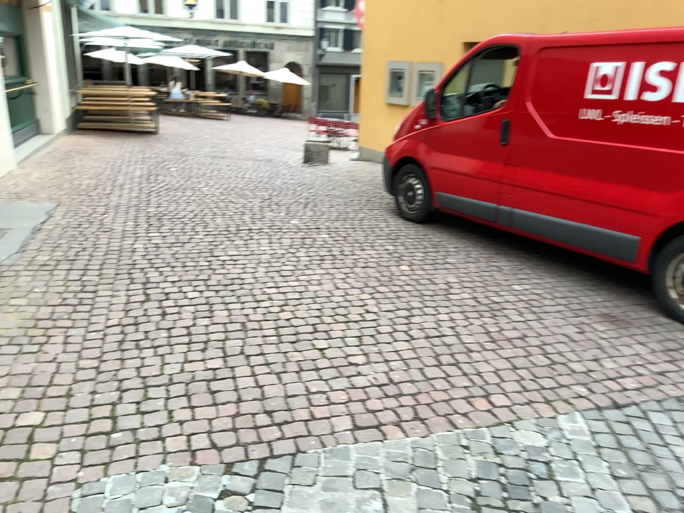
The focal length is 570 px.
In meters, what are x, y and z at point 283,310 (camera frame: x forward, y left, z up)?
(3.75, 0.35, -0.35)

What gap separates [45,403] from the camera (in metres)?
2.57

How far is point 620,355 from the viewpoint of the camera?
3330mm

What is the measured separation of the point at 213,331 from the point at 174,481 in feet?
4.35

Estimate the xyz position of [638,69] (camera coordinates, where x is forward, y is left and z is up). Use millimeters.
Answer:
(3779, -2012, 1248)

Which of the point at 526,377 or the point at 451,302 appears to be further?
the point at 451,302

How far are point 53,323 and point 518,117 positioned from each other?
145 inches

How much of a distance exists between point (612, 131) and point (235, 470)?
3.36 m

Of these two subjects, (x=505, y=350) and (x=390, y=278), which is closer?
(x=505, y=350)

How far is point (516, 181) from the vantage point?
4594 millimetres

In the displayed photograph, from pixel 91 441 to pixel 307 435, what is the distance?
2.96 ft

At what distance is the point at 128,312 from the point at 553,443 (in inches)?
102

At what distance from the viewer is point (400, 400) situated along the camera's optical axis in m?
2.75

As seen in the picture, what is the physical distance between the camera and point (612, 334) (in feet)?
11.9

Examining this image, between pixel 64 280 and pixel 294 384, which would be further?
pixel 64 280

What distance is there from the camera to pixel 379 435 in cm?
247

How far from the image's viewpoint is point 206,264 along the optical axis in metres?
4.51

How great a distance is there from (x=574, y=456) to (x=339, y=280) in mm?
2249

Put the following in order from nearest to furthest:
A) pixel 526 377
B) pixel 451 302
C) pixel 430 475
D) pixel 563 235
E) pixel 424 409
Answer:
pixel 430 475
pixel 424 409
pixel 526 377
pixel 451 302
pixel 563 235

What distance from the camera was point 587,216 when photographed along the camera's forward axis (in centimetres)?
416

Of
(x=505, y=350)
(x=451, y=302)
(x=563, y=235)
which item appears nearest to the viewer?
(x=505, y=350)

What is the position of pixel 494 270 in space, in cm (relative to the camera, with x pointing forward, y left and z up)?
(472, -131, -11)

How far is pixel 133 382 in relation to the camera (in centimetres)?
281
